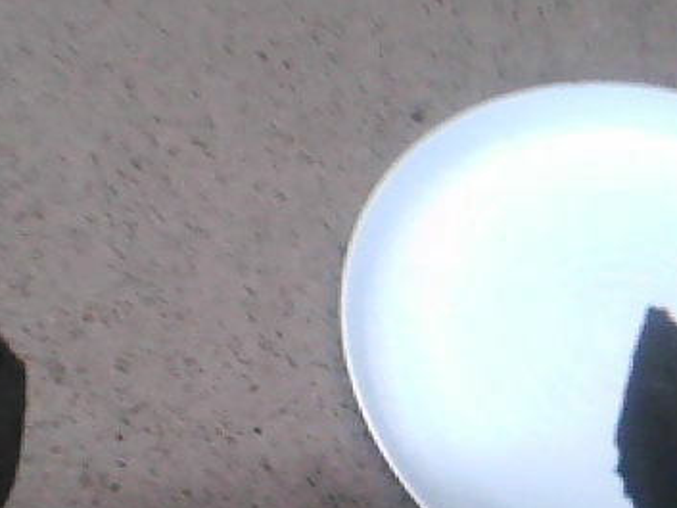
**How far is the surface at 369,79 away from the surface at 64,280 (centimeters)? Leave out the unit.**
13.8

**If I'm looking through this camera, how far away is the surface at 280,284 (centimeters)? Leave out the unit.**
31.6

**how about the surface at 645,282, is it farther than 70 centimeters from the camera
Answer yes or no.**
No

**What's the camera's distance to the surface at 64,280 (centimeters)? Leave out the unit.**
31.5

